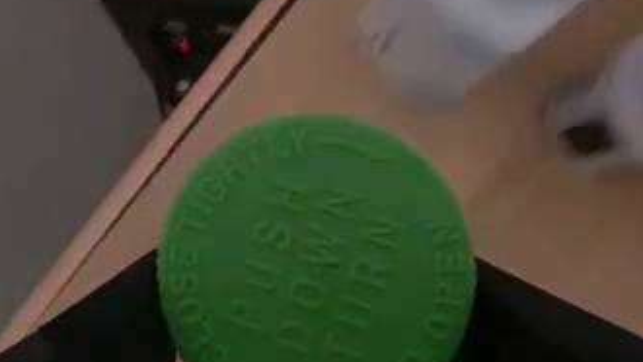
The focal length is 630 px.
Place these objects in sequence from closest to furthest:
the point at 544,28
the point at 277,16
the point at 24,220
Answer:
the point at 544,28
the point at 277,16
the point at 24,220

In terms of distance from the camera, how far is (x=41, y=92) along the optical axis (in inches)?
41.57

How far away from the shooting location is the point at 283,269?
0.277ft

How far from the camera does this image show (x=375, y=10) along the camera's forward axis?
6.50 inches

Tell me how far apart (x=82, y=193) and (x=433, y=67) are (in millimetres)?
995

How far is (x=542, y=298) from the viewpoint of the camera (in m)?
0.087

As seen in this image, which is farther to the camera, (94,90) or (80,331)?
(94,90)

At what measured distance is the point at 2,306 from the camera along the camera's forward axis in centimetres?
101.5

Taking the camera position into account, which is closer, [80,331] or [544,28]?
[80,331]

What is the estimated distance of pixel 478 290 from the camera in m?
0.091

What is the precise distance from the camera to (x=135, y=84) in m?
1.078

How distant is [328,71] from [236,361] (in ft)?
0.370

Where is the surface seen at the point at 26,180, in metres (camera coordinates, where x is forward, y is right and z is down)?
(1.039, -0.511, -0.001)

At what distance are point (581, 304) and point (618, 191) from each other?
0.035 meters

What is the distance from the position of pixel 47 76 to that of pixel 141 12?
525mm

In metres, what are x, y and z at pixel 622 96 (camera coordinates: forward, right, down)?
(0.153, 0.069, -0.020)

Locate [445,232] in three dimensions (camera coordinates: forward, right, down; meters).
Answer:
(0.086, 0.016, 0.007)

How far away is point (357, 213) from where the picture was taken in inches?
3.34

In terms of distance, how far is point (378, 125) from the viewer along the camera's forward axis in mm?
184

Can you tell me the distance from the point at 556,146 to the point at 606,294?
0.146 feet

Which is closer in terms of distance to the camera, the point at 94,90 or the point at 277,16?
the point at 277,16

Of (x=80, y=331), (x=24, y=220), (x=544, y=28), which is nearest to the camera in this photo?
(x=80, y=331)

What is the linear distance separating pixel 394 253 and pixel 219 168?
26mm
